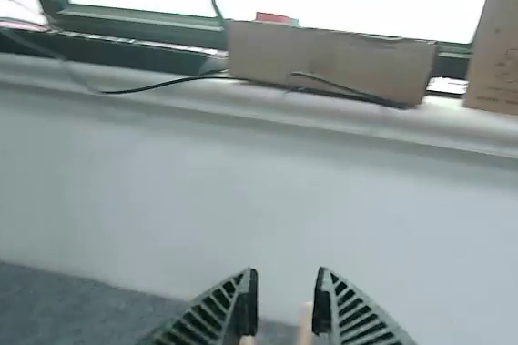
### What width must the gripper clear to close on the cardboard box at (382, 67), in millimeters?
Just about 48 mm.

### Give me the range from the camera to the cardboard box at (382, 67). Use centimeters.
Its depth is about 33.6 cm.

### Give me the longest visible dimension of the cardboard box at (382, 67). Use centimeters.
It measures roughly 17.5 cm.

